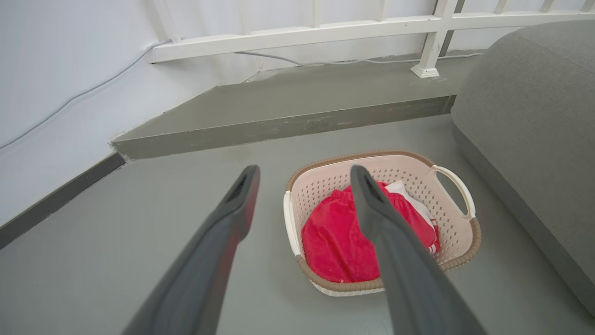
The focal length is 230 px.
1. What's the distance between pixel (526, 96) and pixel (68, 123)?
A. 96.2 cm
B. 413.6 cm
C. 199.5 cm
A
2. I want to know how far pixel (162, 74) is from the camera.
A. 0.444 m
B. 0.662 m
B
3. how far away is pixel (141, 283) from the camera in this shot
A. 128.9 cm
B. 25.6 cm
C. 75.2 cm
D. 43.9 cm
D
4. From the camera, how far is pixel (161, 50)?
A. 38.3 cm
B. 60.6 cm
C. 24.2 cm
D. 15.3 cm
B
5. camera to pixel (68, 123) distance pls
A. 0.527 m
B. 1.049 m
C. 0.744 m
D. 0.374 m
A
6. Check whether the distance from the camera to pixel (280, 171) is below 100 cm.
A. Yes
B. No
A
